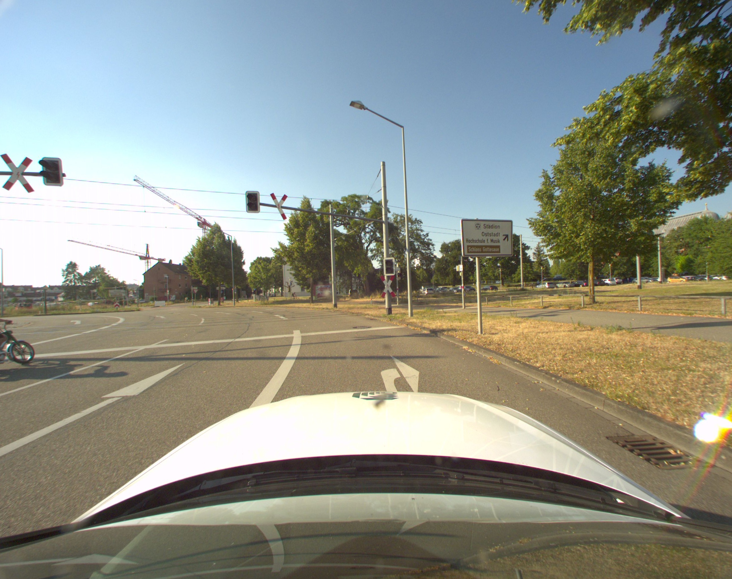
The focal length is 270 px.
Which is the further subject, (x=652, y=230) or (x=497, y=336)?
(x=652, y=230)

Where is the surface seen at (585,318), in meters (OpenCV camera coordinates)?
(8.01, 1.13, 10.26)

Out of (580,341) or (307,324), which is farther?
(307,324)

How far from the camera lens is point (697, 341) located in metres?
5.92

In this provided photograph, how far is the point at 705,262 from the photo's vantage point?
35503 mm

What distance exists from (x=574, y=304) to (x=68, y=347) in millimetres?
21314

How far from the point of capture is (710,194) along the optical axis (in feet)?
17.1

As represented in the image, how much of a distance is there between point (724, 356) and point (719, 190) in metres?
3.06

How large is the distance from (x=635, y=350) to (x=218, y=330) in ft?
43.9

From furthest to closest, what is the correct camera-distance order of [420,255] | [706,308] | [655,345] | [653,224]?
1. [420,255]
2. [653,224]
3. [706,308]
4. [655,345]

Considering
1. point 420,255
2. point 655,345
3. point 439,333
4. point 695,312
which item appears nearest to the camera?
point 655,345

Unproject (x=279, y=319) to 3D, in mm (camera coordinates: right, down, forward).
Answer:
(-5371, 1820, 16072)

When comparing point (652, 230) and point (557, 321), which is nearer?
point (557, 321)

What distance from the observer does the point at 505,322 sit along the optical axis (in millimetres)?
10177

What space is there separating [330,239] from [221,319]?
13.8 m

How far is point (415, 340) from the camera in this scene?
8.02m

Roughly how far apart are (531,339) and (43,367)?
11.6m

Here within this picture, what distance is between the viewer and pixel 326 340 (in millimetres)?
8436

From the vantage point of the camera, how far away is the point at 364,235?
38.7 meters

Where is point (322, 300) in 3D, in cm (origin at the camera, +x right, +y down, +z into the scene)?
(-729, 181, 4061)

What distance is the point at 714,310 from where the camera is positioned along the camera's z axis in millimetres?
9802

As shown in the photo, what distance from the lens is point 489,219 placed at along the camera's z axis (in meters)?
7.85

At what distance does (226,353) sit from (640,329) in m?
11.4
